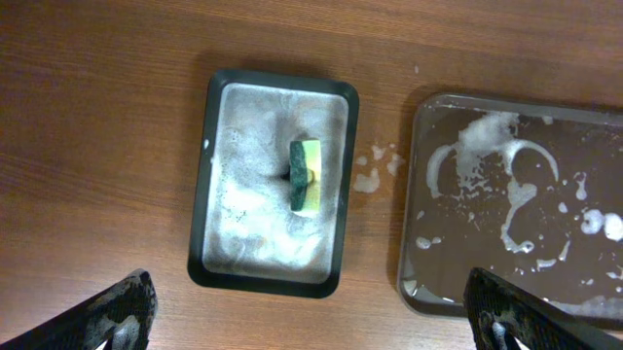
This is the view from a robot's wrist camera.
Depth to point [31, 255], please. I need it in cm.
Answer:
41.3 cm
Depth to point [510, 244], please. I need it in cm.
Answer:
43.7 cm
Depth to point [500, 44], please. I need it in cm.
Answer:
44.5 cm
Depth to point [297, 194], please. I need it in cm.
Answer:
38.4 cm
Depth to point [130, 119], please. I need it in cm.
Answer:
42.3 cm
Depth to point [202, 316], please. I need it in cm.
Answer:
42.1 cm
